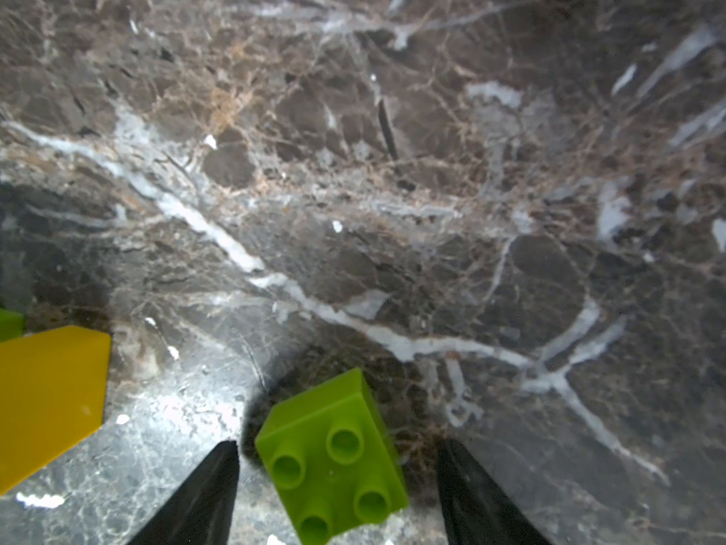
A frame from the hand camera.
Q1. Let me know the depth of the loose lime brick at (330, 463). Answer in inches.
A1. 3.0

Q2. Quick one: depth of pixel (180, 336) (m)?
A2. 0.095

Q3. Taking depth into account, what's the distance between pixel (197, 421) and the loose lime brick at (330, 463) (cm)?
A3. 5.1

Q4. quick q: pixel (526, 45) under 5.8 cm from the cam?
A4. No

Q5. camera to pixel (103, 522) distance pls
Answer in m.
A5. 0.098

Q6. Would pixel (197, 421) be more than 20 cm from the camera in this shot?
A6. No

